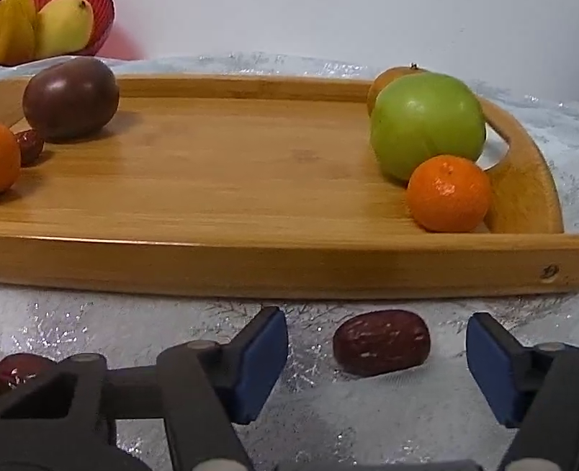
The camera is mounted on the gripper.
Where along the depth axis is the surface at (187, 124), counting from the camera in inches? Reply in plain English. The photo places the surface at (187, 124) at a depth of 13.9 inches.
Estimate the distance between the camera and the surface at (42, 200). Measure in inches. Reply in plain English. The surface at (42, 200) sits 9.9 inches from the camera.
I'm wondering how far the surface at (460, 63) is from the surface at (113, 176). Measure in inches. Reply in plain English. The direct distance between the surface at (113, 176) and the surface at (460, 63) works out to 22.6 inches.
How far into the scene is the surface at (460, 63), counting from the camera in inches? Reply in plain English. The camera is separated from the surface at (460, 63) by 27.4 inches.
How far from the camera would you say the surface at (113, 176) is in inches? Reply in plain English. The scene depth at the surface at (113, 176) is 10.9 inches.
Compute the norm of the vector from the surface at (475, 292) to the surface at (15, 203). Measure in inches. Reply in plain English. Between the surface at (475, 292) and the surface at (15, 203), the distance is 8.7 inches.
